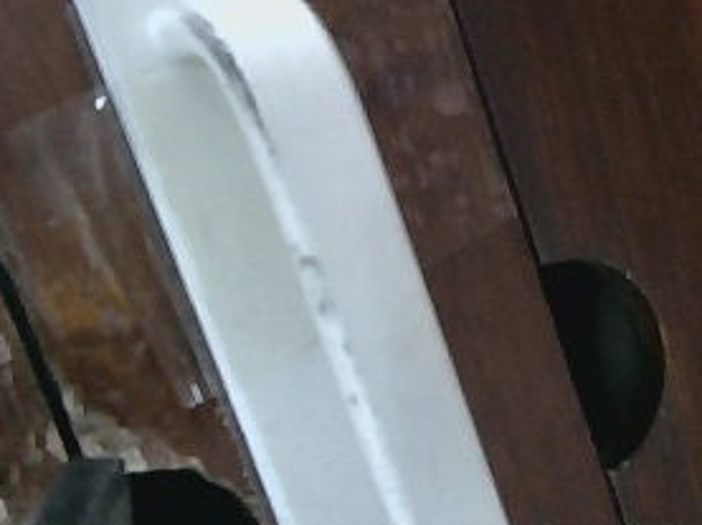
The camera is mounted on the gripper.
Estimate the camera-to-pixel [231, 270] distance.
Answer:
16.7 centimeters.
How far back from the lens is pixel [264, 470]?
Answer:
It's 17.5 centimeters away.
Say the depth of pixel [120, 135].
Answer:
I'd estimate 16.6 centimeters.
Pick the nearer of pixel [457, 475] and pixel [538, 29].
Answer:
Pretty sure it's pixel [457, 475].
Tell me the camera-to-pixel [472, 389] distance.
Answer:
The depth is 19.3 centimeters.
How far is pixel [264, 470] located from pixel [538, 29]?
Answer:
Roughly 8.3 centimeters in a straight line.
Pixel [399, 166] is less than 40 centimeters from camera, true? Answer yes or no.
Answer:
Yes
